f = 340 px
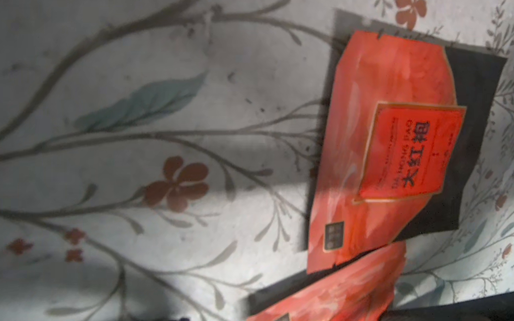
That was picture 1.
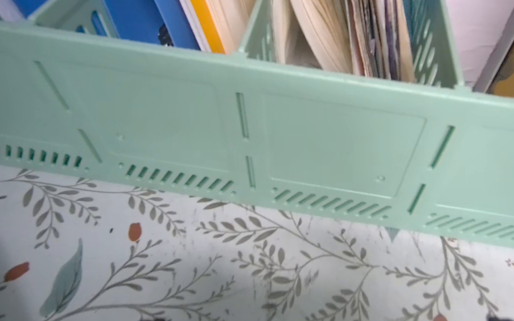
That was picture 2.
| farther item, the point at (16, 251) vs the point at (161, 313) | The point at (16, 251). |
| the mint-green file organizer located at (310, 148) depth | 141 mm. |
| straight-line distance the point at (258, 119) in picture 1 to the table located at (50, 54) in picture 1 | 46 mm. |
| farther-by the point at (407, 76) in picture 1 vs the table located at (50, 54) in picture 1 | 33 mm. |
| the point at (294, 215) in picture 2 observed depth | 184 mm. |
